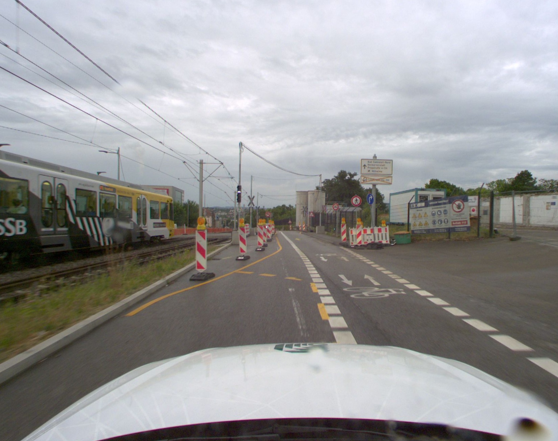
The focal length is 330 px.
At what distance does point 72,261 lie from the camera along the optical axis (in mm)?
14124

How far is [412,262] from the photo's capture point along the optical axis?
11.1m

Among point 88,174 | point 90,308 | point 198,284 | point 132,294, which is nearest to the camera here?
point 90,308

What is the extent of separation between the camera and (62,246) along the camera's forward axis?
13.1 meters

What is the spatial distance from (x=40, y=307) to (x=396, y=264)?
9.27 metres

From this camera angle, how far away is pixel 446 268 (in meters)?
9.43

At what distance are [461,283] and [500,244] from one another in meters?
6.57

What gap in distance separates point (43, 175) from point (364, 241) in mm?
14627

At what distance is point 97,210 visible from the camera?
50.4ft

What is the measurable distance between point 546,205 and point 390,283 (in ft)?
80.1

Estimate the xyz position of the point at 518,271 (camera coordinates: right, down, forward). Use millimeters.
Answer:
(6179, 1283, 8077)

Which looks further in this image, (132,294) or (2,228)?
(2,228)

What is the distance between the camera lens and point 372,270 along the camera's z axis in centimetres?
934

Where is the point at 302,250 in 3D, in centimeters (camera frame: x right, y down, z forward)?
(123, 147, 1643)

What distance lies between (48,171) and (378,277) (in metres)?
12.1

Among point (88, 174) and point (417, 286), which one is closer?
point (417, 286)

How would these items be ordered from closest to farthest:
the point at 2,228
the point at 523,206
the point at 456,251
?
1. the point at 2,228
2. the point at 456,251
3. the point at 523,206

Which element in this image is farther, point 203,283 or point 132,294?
point 203,283

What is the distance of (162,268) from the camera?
9578mm

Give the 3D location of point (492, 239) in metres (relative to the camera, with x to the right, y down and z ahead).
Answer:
(9.07, 0.80, 13.37)

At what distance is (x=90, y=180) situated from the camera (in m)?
14.9

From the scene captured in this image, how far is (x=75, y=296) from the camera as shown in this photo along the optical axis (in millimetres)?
6000

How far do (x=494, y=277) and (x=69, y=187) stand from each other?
1492 centimetres
